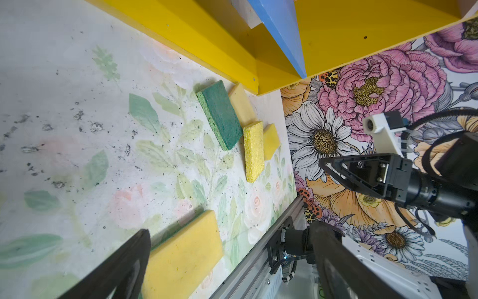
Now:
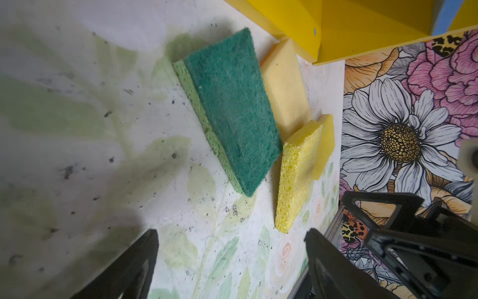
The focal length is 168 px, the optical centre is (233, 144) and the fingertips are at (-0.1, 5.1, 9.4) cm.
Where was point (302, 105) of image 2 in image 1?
[251, 114]
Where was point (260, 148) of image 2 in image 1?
[232, 128]
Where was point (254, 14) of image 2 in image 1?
[223, 74]
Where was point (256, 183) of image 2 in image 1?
[232, 144]
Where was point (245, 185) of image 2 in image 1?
[227, 143]
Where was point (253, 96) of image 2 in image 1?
[226, 105]
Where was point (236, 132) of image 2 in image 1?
[221, 119]
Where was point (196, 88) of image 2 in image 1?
[205, 100]
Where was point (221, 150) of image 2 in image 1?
[215, 127]
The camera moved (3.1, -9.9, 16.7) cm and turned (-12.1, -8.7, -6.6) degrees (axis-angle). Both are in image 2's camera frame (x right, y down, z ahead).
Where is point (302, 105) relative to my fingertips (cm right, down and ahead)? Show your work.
In image 1: (251, 114)
Lens distortion: small
Corrected for the turn = (251, 114) rotated by (12.1, 8.7, 6.6) degrees = (285, 78)
Disparity in y = 78 - 105 = -27 px
Pixels from centre = 78 - 144 = -66 px
Depth = (focal length * move down - pixels from centre * move ahead) / disparity = (168 * (-9.9) - (-66) * 16.7) / (-27) = (-1663.2 - (-1102.2)) / (-27) = -561 / (-27) = 20.8 cm
Right of the camera ≈ 8.6 cm
Down from the camera ≈ -4.4 cm
From the fingertips = (right, down, depth) - fingertips = (8.6, -4.4, 20.8) - (-0.1, 5.1, 9.4) = (8.7, -9.5, 11.4) cm
Would the fingertips close on that exact spot? no
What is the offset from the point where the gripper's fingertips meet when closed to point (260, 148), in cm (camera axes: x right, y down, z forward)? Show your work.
In image 1: (232, 128)
Lens distortion: small, but non-square pixels can throw off triangulation
Depth by eye ≈ 15.4 cm
Right of the camera = (x - centre x) * depth / focal length = (260 - 233) * 15.4 / 168 = 2.5 cm
Down from the camera = (y - centre y) * depth / focal length = (148 - 144) * 15.4 / 168 = 0.4 cm
From the fingertips = (right, down, depth) - fingertips = (2.5, 0.4, 15.4) - (-0.1, 5.1, 9.4) = (2.6, -4.7, 6.0) cm
Would the fingertips close on that exact spot? no
